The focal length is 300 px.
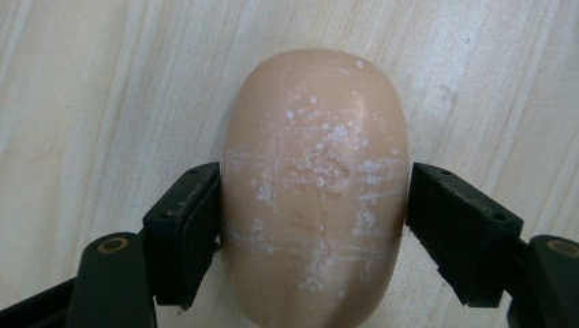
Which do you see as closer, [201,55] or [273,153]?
[273,153]

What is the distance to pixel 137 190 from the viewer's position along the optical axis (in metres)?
0.111

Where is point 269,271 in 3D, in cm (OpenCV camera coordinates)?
(-0.5, 2.7, 7.4)

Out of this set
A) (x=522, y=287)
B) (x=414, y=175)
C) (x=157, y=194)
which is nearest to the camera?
(x=522, y=287)

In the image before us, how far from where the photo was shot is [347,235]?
0.238 ft

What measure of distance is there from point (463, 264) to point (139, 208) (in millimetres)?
107

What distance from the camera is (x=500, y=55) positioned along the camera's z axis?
105 mm

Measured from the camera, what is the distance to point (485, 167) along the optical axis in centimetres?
10.8

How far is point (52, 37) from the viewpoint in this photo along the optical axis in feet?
0.355

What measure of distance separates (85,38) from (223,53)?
0.169 ft

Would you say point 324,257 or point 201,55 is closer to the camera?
point 324,257

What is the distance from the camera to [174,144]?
110 mm

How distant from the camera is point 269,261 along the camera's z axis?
74mm

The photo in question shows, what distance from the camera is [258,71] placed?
0.270 ft

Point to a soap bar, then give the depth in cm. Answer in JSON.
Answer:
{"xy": [314, 185], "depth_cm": 7.2}

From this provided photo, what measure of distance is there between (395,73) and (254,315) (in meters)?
0.091

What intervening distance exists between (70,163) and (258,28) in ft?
0.286

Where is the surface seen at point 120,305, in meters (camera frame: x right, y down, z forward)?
(-0.028, 0.024, 0.050)
